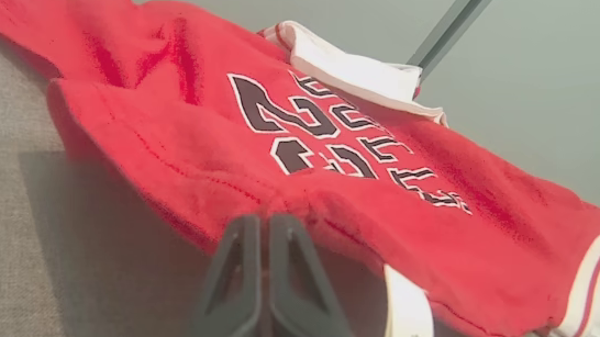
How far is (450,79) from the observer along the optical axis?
951 mm

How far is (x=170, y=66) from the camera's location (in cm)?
30.4

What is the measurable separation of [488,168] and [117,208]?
0.28 meters

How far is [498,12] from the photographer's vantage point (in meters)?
0.87

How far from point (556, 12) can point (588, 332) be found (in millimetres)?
724

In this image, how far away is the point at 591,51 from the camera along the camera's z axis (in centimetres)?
99.4

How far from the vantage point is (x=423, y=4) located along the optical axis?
2.719ft

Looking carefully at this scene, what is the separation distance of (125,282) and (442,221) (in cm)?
19.5

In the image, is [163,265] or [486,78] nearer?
[163,265]

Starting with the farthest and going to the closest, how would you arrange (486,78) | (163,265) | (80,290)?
1. (486,78)
2. (163,265)
3. (80,290)

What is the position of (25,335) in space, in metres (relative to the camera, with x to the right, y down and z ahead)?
(-0.083, 0.051, 0.158)

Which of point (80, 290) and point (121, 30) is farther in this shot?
point (121, 30)

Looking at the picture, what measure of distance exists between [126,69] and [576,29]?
2.925ft

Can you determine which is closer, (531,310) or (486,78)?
(531,310)

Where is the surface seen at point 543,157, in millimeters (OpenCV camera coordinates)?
(530, -24, 1206)

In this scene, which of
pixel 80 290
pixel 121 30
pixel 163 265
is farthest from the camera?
pixel 121 30

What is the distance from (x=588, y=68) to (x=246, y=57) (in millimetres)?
888

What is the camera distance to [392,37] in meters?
0.85

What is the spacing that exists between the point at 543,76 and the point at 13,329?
3.387 ft

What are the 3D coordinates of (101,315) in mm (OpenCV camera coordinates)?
(-67, 50, 178)

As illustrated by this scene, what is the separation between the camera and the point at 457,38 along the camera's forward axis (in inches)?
34.81

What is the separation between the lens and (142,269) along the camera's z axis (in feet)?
0.66

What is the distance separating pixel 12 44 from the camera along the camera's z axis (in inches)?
10.28
